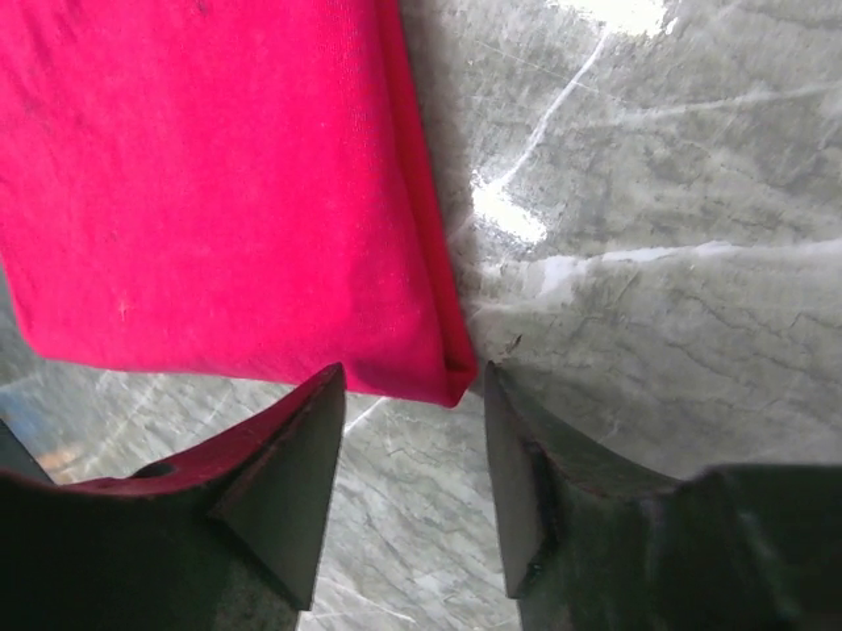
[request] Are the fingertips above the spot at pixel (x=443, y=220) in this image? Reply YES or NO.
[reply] NO
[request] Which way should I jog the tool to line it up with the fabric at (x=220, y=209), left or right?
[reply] left
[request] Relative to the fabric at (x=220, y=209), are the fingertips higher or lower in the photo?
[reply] lower
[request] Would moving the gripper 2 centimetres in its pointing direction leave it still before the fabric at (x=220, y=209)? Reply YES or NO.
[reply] YES
